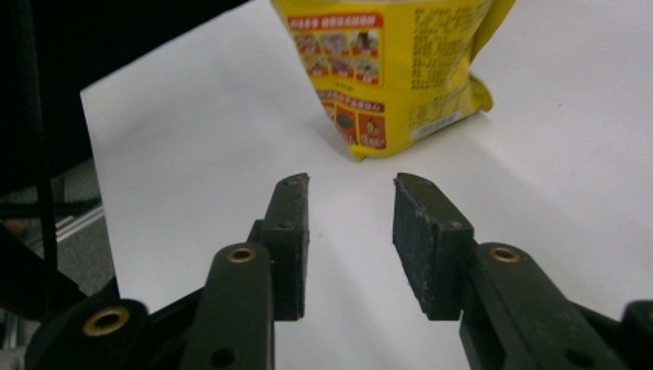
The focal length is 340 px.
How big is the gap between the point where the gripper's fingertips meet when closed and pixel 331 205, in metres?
0.101

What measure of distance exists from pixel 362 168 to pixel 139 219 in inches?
6.57

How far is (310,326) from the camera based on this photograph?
0.176 meters

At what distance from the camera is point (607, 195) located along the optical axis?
0.176m

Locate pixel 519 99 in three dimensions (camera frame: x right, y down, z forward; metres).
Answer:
(0.131, -0.057, 0.224)

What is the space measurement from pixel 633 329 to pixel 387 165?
0.170 m

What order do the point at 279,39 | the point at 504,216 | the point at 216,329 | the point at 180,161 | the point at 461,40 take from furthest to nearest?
the point at 279,39, the point at 180,161, the point at 504,216, the point at 461,40, the point at 216,329

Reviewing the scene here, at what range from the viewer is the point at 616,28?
0.780ft

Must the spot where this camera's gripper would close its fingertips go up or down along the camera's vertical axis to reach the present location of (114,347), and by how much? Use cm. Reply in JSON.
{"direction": "down", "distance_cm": 1.8}

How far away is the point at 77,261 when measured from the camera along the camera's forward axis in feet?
3.400

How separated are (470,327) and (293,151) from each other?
191 mm

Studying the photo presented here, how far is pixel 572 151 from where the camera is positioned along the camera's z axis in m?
0.195

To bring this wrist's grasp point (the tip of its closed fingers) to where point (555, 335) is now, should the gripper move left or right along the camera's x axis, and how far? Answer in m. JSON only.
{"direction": "right", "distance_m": 0.026}

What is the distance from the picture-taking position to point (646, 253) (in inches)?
6.21

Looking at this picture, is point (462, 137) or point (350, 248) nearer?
point (350, 248)

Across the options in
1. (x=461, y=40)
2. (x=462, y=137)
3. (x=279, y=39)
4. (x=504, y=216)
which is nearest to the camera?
(x=461, y=40)

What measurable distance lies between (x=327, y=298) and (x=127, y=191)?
18.7 centimetres

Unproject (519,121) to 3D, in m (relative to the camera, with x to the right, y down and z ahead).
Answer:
(0.125, -0.041, 0.215)

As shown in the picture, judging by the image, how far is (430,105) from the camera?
18.2 centimetres

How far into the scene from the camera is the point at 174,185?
25.5cm

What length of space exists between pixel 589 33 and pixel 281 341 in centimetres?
29.6

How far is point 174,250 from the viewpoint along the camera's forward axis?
0.223 metres

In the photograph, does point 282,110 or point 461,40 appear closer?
point 461,40

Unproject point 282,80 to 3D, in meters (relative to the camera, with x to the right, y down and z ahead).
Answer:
(-0.038, -0.090, 0.291)

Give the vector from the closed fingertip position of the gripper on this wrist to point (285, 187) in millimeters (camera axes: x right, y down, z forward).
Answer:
(-20, -6, -15)

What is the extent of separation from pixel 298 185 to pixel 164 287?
0.159 m

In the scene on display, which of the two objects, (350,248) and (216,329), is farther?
(350,248)
